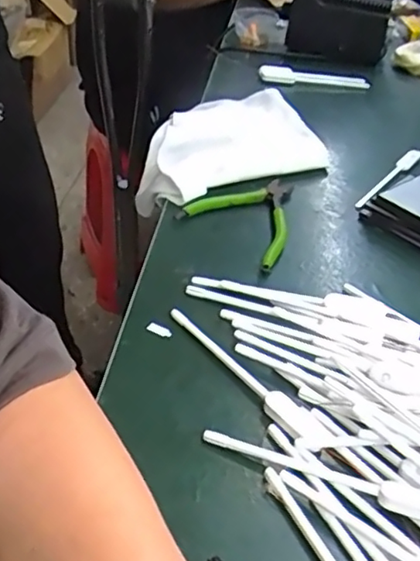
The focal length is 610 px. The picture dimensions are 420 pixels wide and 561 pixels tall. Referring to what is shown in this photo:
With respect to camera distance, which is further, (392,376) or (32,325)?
(392,376)

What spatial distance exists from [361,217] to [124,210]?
55.6 centimetres

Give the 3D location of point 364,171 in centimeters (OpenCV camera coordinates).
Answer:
(16.4, -11.5, 65.0)

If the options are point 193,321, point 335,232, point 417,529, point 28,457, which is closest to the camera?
point 28,457

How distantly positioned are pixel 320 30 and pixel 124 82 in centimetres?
29.7

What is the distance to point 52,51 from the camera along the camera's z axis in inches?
86.65

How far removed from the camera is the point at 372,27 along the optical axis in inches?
33.76

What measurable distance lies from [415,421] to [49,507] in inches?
8.00

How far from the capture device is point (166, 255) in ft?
1.628

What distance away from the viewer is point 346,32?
0.874 metres

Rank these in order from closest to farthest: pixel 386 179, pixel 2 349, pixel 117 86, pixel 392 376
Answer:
pixel 2 349, pixel 392 376, pixel 386 179, pixel 117 86

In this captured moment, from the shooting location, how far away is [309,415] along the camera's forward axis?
14.62 inches

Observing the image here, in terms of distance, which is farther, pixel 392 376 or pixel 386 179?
pixel 386 179

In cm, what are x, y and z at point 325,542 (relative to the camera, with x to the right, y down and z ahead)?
(5.9, 13.2, 31.3)

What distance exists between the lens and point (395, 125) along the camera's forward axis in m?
0.724

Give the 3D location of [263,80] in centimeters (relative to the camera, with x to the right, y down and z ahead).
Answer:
(7.0, -26.2, 80.2)

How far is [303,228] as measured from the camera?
1.800 ft

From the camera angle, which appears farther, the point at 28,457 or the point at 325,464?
the point at 325,464

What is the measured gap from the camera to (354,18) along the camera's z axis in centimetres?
85.5

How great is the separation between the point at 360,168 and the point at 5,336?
0.469 m

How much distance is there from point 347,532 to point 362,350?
0.409 feet

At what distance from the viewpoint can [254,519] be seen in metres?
0.325

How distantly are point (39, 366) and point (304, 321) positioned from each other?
197 millimetres
